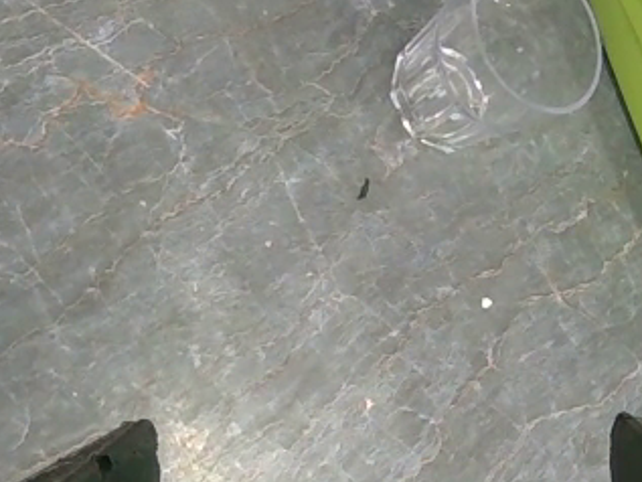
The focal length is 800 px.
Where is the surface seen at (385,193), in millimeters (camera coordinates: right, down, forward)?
(36, -25, 439)

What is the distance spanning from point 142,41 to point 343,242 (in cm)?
13.6

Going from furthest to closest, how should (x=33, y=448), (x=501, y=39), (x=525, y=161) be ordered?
(x=525, y=161) > (x=501, y=39) > (x=33, y=448)

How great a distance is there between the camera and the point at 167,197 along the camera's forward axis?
38.4 centimetres

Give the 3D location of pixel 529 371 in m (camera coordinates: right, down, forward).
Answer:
(0.124, 0.077, 0.457)

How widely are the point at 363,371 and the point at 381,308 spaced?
3.6cm

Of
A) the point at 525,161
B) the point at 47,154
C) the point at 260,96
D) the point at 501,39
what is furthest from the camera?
the point at 525,161

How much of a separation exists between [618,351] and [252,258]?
25.2cm

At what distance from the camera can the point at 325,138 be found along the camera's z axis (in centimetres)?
43.0

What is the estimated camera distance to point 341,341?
40.7 cm

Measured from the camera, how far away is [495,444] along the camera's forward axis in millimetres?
435

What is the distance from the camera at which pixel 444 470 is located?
41.7 cm

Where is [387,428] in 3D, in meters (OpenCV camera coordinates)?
(0.035, 0.098, 0.407)

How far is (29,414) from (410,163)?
0.780ft

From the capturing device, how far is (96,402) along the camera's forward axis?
1.143 feet

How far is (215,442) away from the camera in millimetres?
367

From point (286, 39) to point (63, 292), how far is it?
0.582 feet

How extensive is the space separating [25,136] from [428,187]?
0.688ft

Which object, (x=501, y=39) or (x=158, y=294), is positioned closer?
(x=158, y=294)

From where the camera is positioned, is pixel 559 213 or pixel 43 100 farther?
pixel 559 213

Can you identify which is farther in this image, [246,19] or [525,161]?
[525,161]

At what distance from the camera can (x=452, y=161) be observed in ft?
1.528

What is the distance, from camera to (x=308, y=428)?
0.388 meters
